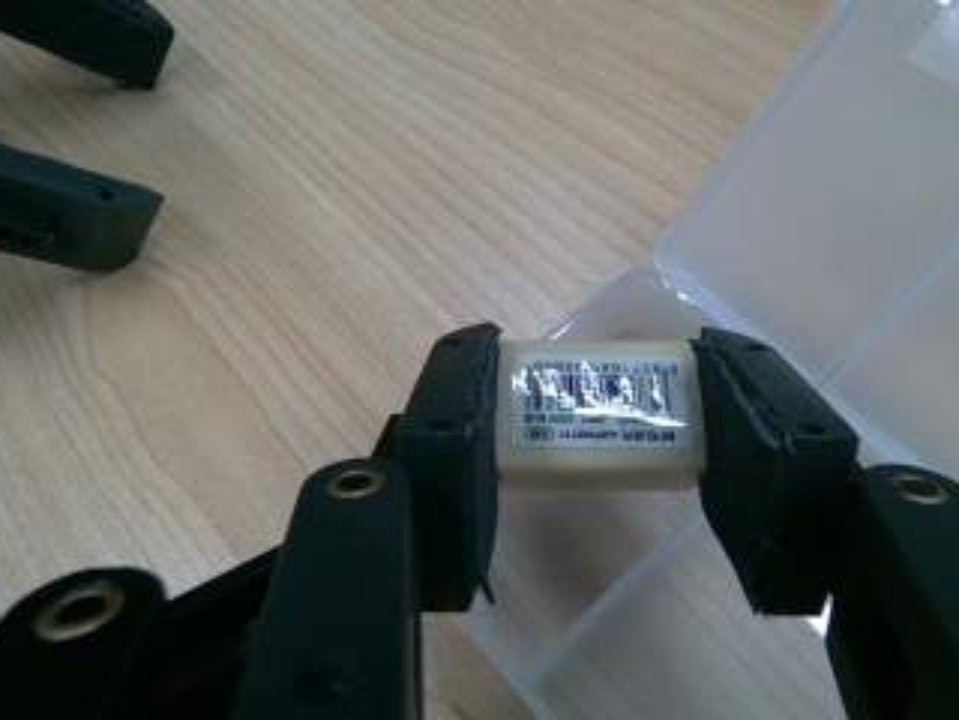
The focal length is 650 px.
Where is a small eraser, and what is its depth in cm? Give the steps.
Position in the image: (600, 418)
Edge pixels: (600, 343), (600, 487)
Span in the image = 487 − 343 = 144 px
Actual span ≈ 2.2 cm
Distance = focal length × actual span ÷ span in the image = 650 × 2.2 ÷ 144 = 9.9 cm
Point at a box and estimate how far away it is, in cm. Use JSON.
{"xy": [927, 229], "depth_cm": 11.4}
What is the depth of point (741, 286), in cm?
12.9
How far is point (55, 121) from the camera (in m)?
0.184
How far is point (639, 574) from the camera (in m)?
0.124
